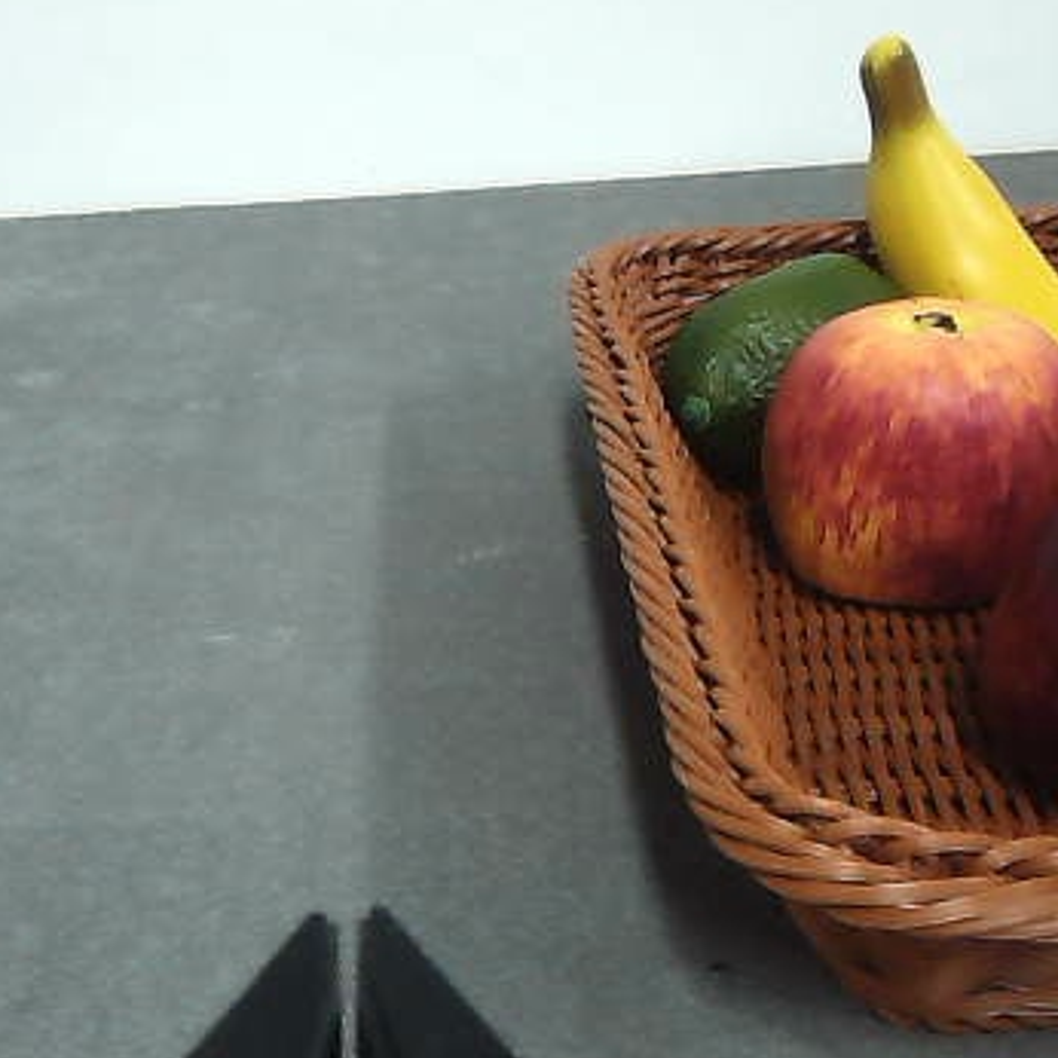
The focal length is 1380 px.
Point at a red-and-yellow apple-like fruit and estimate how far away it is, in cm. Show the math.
Location: (921, 420)
Endpoints: (906, 605), (932, 297)
Apparent size = sqrt((932 - 906)^2 + (605 - 297)^2) = 309 px
True size: about 7.2 cm
Distance from the camera = focal length * true size / apparent size = 1380 * 7.2 / 309 = 32.2 cm
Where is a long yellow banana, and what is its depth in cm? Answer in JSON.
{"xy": [949, 233], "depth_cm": 37.7}
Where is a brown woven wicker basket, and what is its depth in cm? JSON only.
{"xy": [970, 900], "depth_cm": 19.9}
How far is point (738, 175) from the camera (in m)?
0.689
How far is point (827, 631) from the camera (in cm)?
33.6
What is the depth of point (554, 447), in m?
0.453
